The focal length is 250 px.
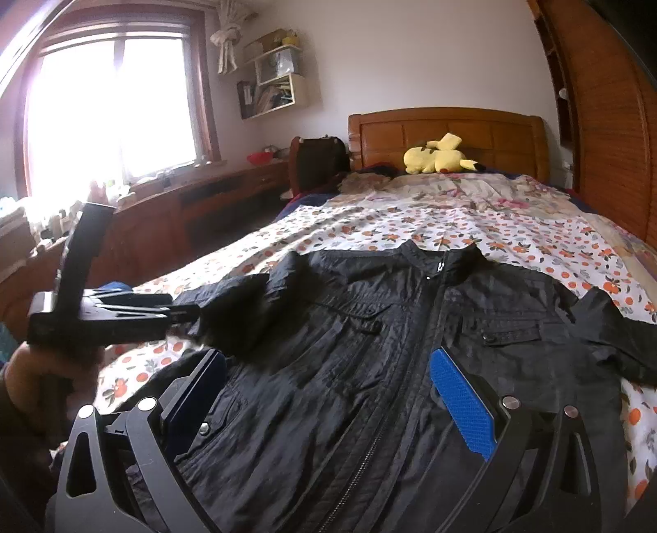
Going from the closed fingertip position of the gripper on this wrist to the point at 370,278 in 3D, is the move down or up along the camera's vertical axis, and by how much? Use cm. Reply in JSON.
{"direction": "up", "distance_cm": 3.7}

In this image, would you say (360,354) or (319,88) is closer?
(360,354)

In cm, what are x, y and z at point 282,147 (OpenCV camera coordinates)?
(-43.1, -120.3, 206.3)

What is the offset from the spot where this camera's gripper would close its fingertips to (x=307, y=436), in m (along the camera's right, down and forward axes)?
(-0.020, 0.101, 0.059)

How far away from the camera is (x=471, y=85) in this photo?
118.1 centimetres

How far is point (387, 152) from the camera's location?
63.37 inches

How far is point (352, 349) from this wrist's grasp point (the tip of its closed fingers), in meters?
0.181

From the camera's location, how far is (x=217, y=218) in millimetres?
1334

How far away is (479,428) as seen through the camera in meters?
0.061

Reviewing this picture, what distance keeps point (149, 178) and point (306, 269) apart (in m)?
1.495

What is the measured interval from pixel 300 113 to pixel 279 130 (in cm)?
26.8

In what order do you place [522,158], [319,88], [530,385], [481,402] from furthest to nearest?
1. [319,88]
2. [522,158]
3. [530,385]
4. [481,402]

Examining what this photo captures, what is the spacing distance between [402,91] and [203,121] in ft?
5.049

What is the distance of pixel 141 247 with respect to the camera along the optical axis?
92.5cm

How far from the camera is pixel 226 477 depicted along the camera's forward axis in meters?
0.154

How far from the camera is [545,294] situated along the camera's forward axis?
28.9 cm

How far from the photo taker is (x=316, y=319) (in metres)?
0.359

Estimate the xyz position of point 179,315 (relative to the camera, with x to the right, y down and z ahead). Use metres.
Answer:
(-0.138, 0.034, 0.202)

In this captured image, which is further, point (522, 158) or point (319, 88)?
point (319, 88)

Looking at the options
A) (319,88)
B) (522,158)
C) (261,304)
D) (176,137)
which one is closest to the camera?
(261,304)

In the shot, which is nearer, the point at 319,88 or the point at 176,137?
the point at 176,137

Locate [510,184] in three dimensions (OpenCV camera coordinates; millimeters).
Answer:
(1001, -520, 1060)

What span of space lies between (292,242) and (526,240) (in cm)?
63.6

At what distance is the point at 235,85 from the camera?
1633 mm

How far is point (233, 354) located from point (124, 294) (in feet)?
0.523

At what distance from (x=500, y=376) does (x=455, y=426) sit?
87mm

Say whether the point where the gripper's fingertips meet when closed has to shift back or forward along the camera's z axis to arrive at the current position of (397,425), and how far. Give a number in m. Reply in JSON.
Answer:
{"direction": "forward", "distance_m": 0.063}
